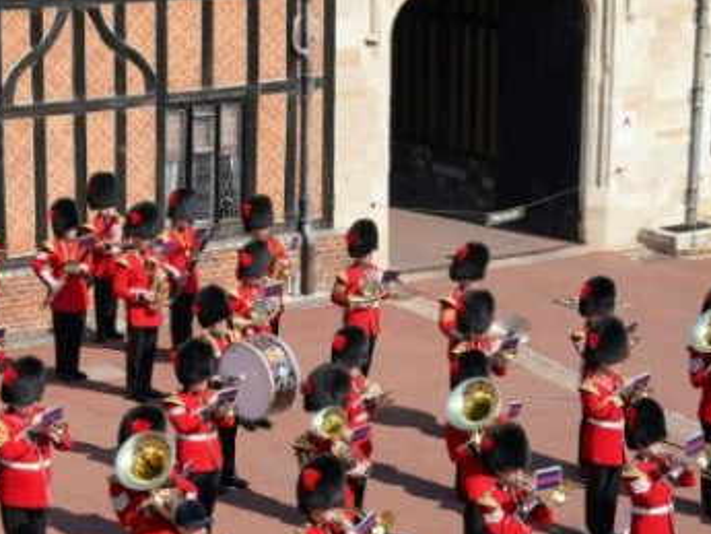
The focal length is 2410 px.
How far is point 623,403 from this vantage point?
1553cm

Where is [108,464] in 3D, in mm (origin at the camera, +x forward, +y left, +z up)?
(16966, 1749, -1400)

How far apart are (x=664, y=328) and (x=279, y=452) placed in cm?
487

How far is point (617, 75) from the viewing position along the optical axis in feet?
76.4

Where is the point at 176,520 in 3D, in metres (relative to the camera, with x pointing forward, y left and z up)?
(12.14, 0.91, -1.28)

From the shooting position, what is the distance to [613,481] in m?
15.7

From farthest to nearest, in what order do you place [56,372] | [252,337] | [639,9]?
[639,9]
[56,372]
[252,337]

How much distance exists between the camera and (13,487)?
13975mm

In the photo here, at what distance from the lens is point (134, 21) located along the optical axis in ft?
66.1

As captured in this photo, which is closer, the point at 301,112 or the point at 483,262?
the point at 483,262

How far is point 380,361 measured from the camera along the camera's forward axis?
1974 cm

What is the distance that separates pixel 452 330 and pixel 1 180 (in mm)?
4643

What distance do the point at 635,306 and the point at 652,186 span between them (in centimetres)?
258

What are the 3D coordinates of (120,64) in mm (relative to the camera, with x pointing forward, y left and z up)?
(20149, 1967, 1692)

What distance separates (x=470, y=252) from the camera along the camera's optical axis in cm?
1779

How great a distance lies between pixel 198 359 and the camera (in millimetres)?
14851

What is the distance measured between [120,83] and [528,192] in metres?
5.77

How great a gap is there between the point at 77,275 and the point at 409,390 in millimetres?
2765

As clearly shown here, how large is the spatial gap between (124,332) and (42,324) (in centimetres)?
74

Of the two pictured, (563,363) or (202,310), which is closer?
(202,310)

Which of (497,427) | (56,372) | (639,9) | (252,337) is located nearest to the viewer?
(497,427)

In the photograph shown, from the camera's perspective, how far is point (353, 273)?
59.4 ft

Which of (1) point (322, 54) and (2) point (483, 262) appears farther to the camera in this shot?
(1) point (322, 54)
